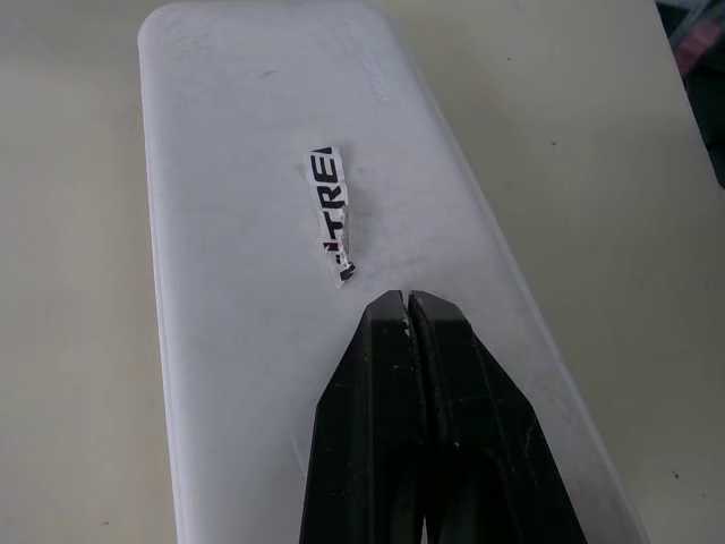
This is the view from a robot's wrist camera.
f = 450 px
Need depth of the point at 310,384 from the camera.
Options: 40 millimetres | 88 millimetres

88 millimetres

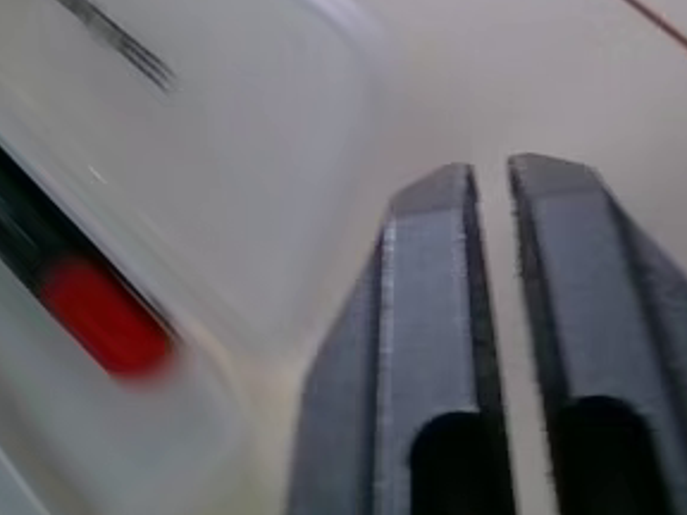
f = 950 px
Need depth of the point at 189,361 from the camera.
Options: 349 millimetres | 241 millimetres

241 millimetres

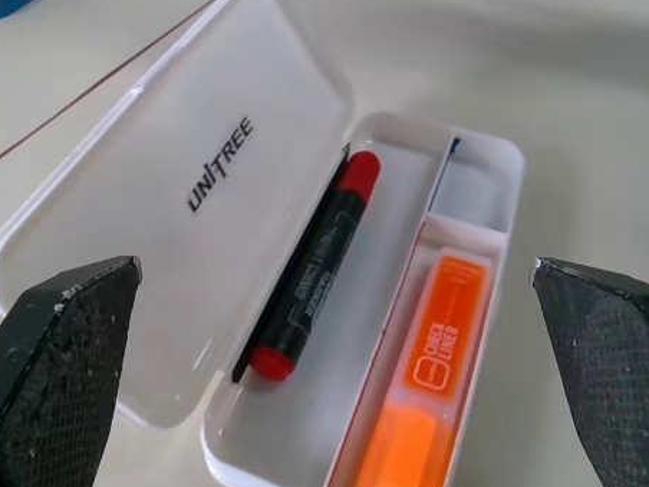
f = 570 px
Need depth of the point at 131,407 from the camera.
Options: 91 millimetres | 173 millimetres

173 millimetres

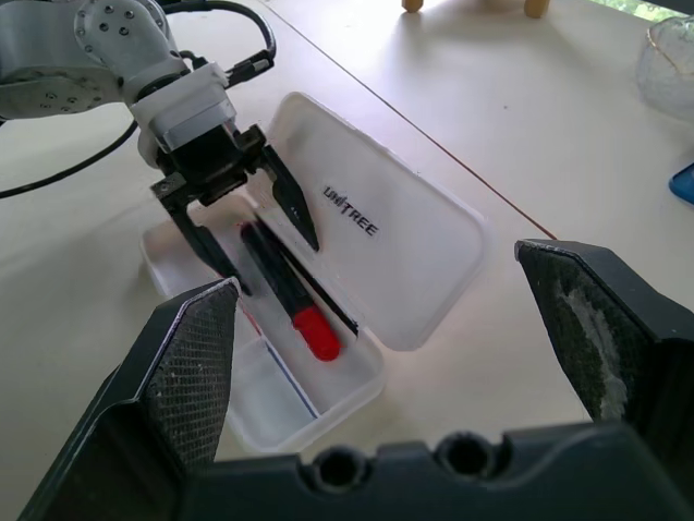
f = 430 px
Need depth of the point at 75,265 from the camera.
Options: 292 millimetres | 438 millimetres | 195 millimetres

292 millimetres

